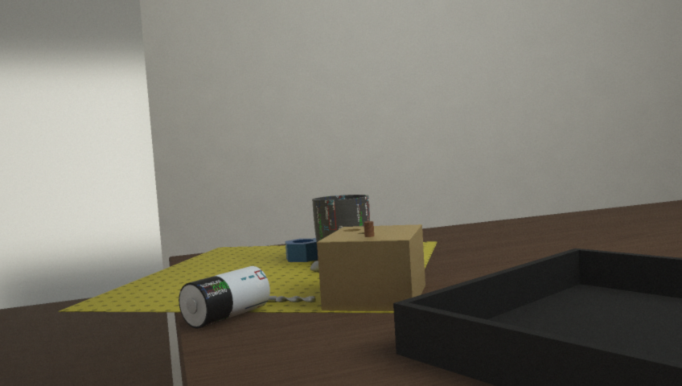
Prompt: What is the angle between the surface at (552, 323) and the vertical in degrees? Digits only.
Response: 90

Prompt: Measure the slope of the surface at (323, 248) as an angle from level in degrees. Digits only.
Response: 90

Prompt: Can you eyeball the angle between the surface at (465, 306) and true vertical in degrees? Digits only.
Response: 0

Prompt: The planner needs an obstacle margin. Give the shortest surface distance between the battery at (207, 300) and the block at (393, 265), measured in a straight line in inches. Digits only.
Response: 1.6

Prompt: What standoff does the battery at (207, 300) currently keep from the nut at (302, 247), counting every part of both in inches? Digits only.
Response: 6.8

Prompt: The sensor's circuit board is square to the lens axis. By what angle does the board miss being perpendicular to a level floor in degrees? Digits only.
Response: 4

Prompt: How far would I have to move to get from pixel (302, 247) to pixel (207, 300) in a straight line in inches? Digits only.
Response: 9.5

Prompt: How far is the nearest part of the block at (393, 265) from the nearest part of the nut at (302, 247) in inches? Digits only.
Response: 5.1

